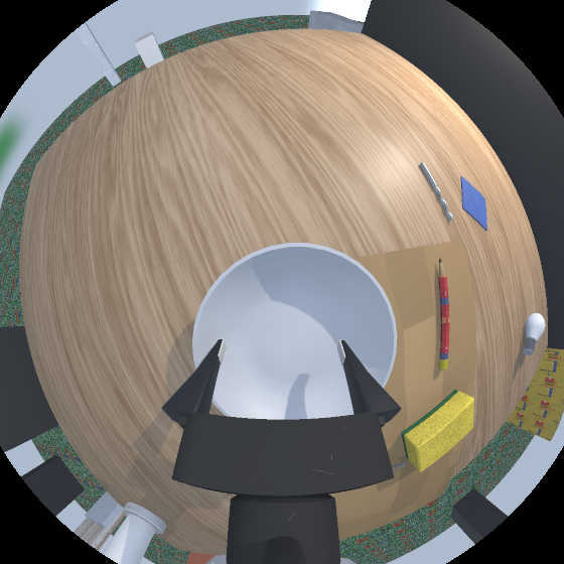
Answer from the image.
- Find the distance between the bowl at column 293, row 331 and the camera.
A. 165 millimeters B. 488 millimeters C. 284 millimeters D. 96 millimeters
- A
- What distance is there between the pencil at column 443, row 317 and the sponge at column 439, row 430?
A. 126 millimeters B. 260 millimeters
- A
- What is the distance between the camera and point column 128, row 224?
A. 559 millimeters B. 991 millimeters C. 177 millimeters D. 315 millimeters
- C
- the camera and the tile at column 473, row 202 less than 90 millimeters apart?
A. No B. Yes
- A
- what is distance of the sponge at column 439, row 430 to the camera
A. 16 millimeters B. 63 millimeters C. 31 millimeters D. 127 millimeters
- D
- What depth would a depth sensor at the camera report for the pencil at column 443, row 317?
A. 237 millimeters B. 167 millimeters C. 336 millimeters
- B
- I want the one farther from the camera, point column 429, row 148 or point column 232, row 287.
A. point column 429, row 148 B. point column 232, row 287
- A
